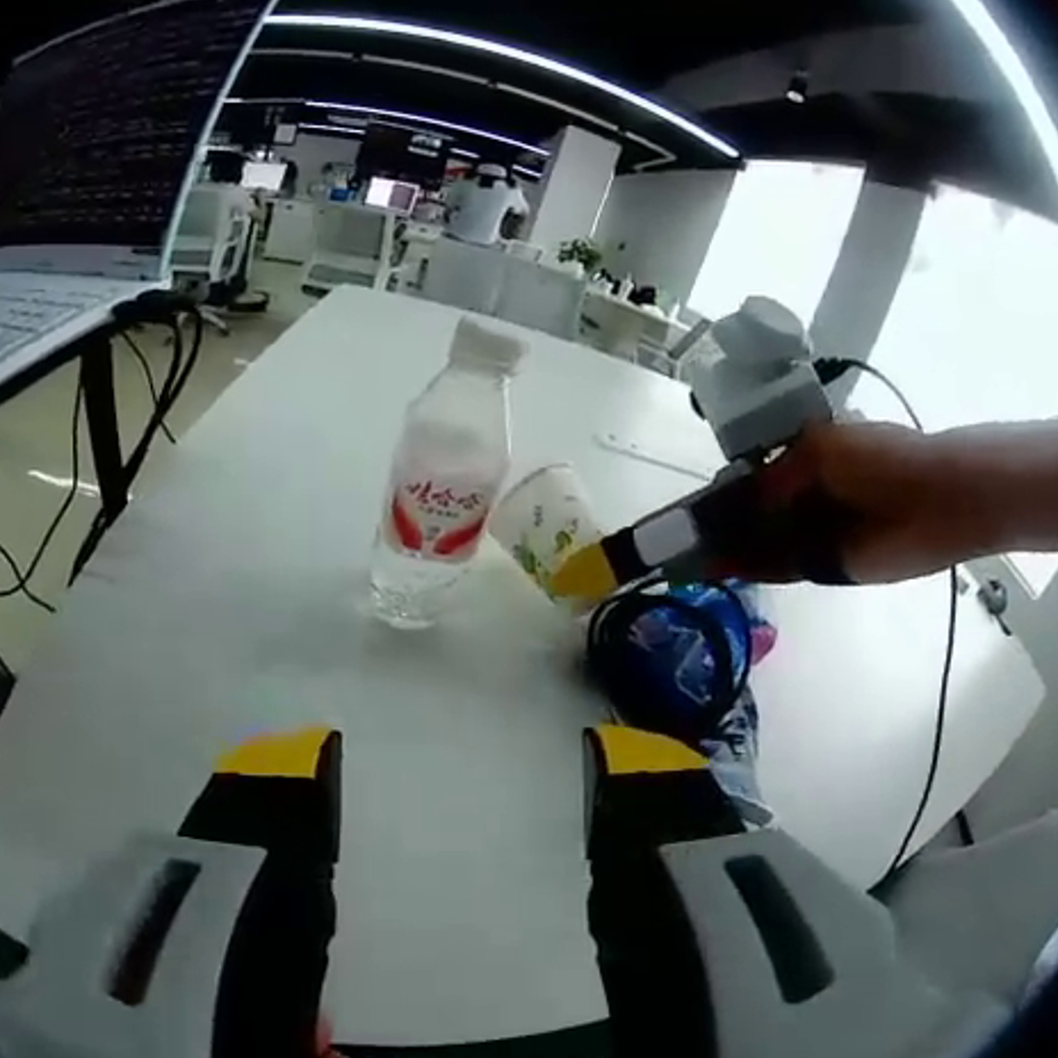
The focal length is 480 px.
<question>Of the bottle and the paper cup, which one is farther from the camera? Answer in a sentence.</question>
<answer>The paper cup is farther.</answer>
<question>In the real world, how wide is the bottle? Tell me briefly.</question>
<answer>Around 2.0 inches across.</answer>
